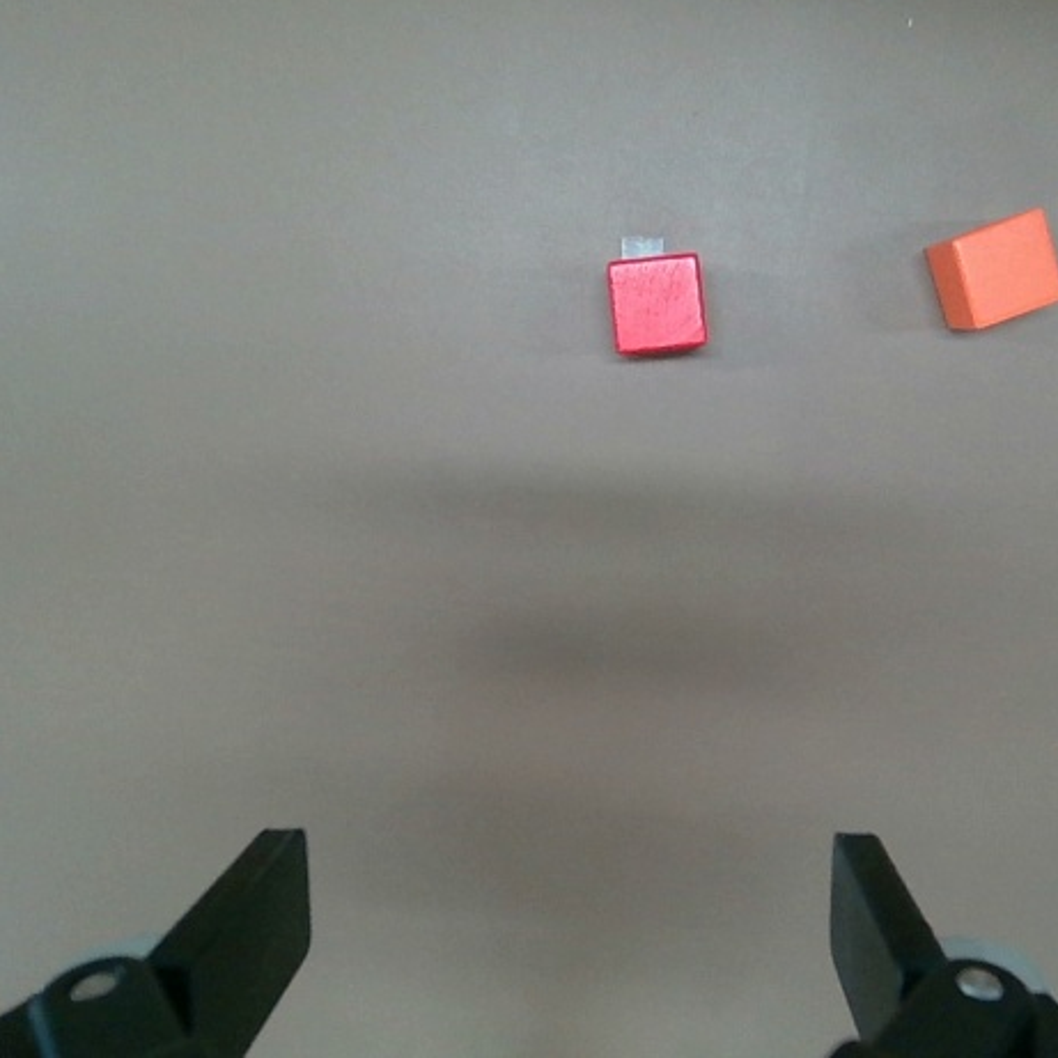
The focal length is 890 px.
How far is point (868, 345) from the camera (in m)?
0.525
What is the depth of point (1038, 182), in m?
0.503
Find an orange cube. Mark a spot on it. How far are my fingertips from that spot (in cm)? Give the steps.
Where the fingertips would meet: pixel (573, 853), depth ≈ 16.4 cm
Orange cube: pixel (992, 271), depth ≈ 46.7 cm
Ahead = object depth - fingertip depth = 46.7 - 16.4 = 30.3 cm
Right of the fingertips ≈ 20.2 cm
Down from the fingertips ≈ -19.2 cm
Distance = sqrt(ahead^2 + right^2 + down^2) = sqrt(30.3^2 + 20.2^2 + (-19.2)^2) = 41.2 cm
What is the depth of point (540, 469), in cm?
54.5
